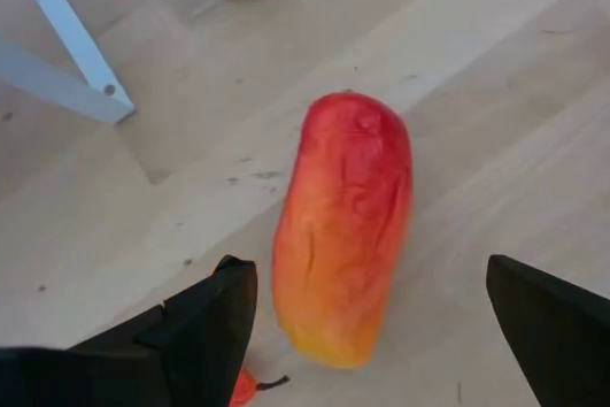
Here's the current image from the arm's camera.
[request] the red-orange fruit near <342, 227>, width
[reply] 0.050 m
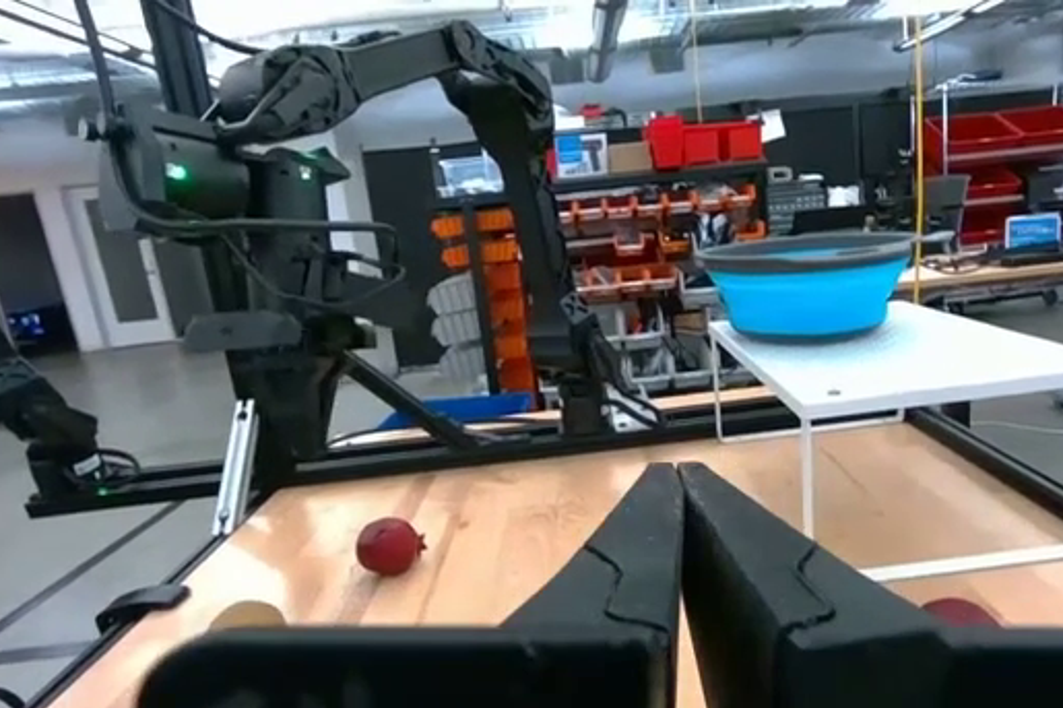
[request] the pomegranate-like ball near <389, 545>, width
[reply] 0.048 m
